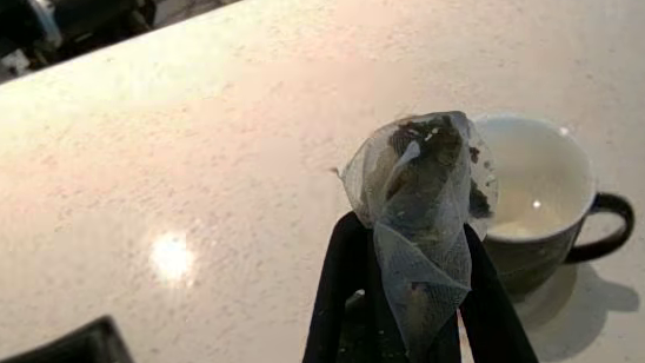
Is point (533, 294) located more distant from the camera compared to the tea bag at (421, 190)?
yes
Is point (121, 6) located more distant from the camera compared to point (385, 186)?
yes
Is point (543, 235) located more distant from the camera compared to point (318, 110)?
no
